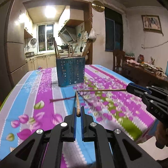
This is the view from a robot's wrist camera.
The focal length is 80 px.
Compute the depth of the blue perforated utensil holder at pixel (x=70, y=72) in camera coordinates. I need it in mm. 376
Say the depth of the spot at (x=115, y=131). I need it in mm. 66
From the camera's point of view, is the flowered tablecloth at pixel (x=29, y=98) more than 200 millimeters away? yes
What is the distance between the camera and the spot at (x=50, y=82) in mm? 438
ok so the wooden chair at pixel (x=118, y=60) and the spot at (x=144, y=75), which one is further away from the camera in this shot wooden chair at pixel (x=118, y=60)
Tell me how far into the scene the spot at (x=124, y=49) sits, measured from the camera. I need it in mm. 2115
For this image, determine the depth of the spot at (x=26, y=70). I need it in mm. 1050
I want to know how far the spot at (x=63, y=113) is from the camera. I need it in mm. 234
